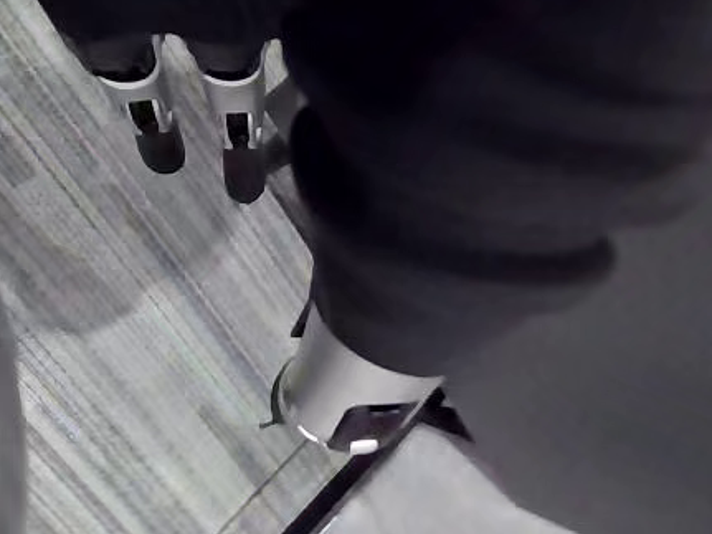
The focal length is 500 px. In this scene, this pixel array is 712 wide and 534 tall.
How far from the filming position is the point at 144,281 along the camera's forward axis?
620mm

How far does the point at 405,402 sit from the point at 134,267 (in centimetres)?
56.3

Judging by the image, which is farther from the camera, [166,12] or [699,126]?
[166,12]

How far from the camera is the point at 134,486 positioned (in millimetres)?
635

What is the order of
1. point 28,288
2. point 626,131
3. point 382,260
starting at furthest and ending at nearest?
1. point 28,288
2. point 382,260
3. point 626,131

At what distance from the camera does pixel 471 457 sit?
0.62m

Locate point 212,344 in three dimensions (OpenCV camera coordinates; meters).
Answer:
(-0.199, 0.108, 0.674)

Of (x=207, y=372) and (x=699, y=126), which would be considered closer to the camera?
(x=699, y=126)

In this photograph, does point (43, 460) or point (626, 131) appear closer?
point (626, 131)

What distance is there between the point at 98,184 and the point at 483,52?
608mm

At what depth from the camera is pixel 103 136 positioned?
567 mm

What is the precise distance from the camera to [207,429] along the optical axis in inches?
26.72

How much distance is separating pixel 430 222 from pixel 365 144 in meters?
0.02

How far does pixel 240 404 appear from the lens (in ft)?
2.29

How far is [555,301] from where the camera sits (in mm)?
95

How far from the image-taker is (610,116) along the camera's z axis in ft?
0.22

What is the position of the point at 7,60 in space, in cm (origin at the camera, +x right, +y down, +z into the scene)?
(-37.4, -22.2, 49.7)

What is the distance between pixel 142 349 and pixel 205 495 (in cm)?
22.8

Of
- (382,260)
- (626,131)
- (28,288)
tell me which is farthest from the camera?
(28,288)

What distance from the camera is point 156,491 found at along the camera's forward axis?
0.65 meters

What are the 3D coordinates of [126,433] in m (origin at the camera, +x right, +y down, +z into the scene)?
(-0.299, 0.218, 0.626)

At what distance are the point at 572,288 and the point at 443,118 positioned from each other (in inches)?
1.66

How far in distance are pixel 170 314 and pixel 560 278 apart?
0.62 meters
